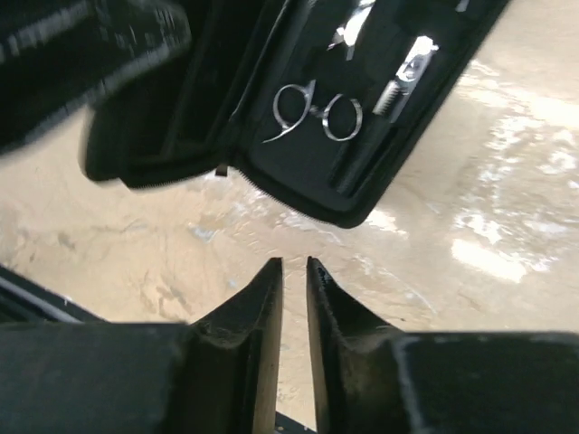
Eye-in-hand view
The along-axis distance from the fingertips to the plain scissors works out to 4.5 inches.
